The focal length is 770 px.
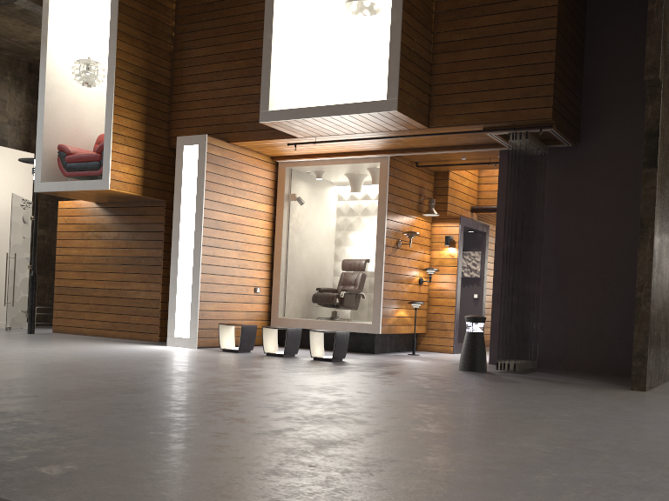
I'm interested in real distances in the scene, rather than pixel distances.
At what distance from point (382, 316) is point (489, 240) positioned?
16.0ft

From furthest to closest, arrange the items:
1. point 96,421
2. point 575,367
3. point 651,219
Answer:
point 575,367 > point 651,219 > point 96,421

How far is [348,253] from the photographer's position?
45.4ft

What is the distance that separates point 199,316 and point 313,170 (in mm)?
3280

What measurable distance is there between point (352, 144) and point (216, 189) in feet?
6.86

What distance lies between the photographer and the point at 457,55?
9.91 m

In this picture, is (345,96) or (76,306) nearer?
(345,96)

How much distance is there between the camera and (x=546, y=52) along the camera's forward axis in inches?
367

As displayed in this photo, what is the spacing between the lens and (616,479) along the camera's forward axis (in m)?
3.51

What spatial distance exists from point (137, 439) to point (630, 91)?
843cm

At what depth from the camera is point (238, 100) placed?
11661 mm

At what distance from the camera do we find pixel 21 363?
7767mm

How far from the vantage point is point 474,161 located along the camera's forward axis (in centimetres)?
1205

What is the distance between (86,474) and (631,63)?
918 centimetres

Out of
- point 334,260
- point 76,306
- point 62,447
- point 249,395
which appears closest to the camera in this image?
point 62,447

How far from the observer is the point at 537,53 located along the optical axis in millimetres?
9377

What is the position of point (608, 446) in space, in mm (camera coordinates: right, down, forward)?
(1607, 1150, 4409)

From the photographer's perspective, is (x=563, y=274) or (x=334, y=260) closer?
(x=563, y=274)

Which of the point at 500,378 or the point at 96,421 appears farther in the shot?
the point at 500,378

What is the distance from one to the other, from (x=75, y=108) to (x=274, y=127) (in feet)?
13.1

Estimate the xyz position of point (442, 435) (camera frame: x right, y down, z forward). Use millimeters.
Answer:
(651, 1110, 4548)

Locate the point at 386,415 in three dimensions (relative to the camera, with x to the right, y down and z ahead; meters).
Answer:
(0.36, 1.14, 5.28)

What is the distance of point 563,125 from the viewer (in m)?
9.65
